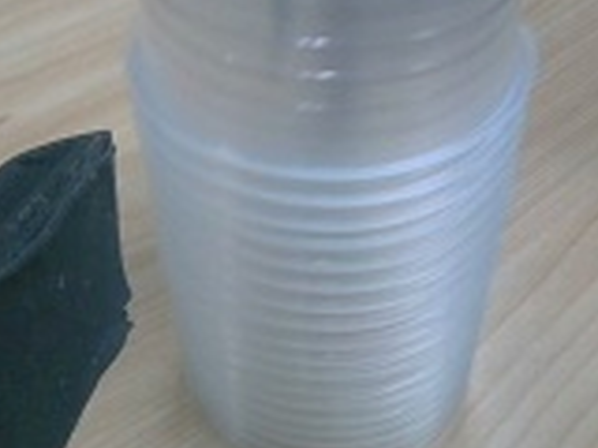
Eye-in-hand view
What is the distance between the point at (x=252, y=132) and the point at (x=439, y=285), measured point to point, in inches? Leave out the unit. 2.0
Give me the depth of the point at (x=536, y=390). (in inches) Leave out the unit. 7.8
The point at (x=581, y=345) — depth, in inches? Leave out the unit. 8.2
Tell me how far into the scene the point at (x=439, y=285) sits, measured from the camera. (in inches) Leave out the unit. 5.9
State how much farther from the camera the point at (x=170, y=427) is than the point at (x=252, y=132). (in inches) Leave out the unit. 2.9
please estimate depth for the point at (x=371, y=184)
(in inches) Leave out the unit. 4.9
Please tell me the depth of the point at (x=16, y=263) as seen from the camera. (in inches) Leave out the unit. 3.0
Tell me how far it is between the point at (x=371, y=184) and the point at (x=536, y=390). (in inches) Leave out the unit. 3.9
